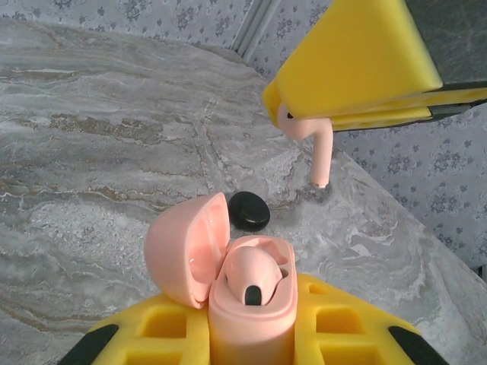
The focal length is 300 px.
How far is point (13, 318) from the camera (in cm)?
17.8
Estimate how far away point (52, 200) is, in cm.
24.0
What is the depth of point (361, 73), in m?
0.075
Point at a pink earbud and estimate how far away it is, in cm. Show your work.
Location: (254, 275)
Opposite edges: (232, 254), (271, 296)
Size in pixels = √((271 - 232)² + (296 - 254)²) = 57 px
Actual size ≈ 1.3 cm
Depth = focal length × actual size / size in pixels = 300 × 1.3 / 57 = 6.8 cm
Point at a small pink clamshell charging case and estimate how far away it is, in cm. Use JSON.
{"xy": [264, 334], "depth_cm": 5.9}
